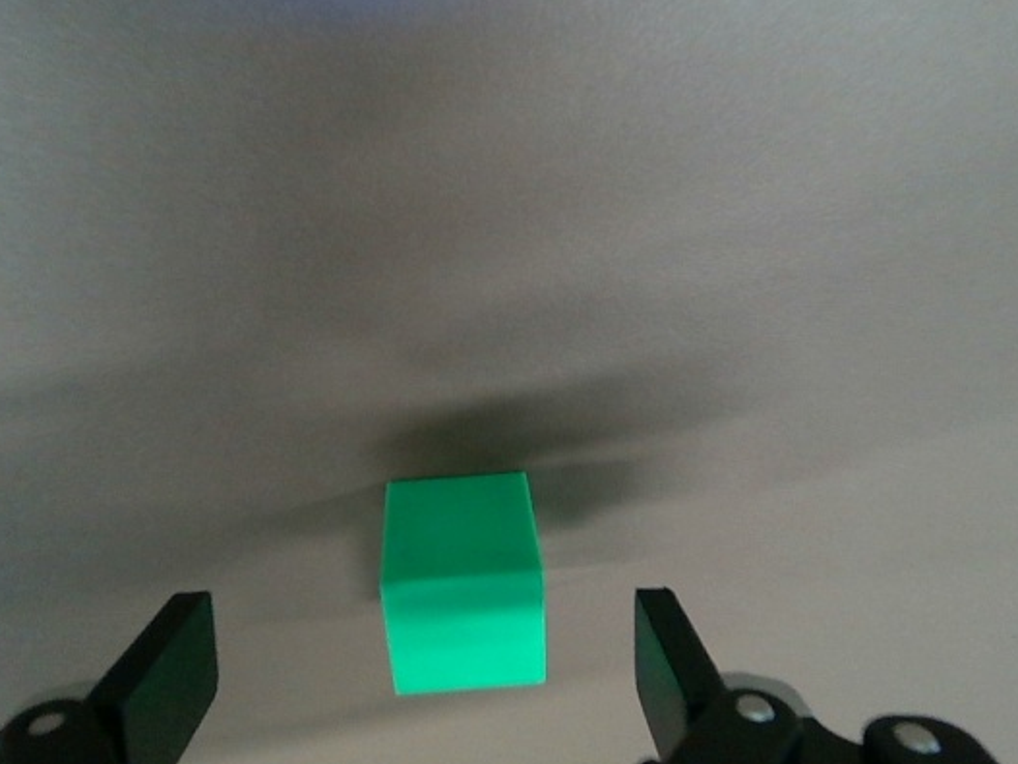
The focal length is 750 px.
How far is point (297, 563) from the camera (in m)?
0.20
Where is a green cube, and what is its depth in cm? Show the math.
Position in the image: (465, 587)
Edges: (453, 476), (471, 690)
Size in the image = √((471 − 453)² + (690 − 476)²) = 215 px
Physical size ≈ 4.8 cm
Distance from the camera = focal length × physical size / size in the image = 750 × 4.8 / 215 = 16.7 cm
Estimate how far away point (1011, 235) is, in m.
0.16
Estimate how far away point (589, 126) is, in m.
0.15
